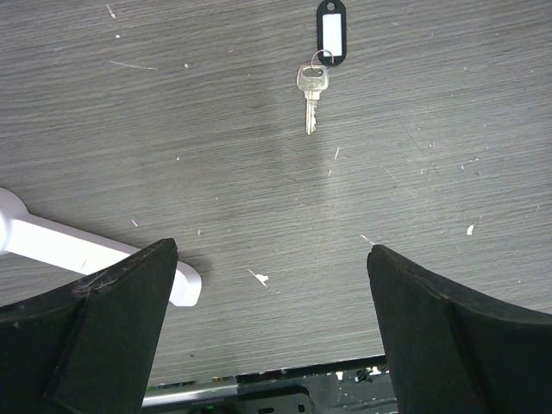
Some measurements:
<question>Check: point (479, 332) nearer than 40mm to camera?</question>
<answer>No.</answer>
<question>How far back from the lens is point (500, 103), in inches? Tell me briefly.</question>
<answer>The distance from the camera to point (500, 103) is 10.6in.</answer>
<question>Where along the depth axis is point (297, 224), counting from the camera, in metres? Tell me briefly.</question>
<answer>Point (297, 224) sits 0.293m from the camera.</answer>
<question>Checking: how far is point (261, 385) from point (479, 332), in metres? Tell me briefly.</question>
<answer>Point (479, 332) lies at a distance from point (261, 385) of about 0.310m.</answer>
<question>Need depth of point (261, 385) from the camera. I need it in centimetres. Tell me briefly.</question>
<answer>The estimated depth of point (261, 385) from the camera is 33.3cm.</answer>
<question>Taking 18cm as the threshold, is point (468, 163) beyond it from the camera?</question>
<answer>Yes.</answer>
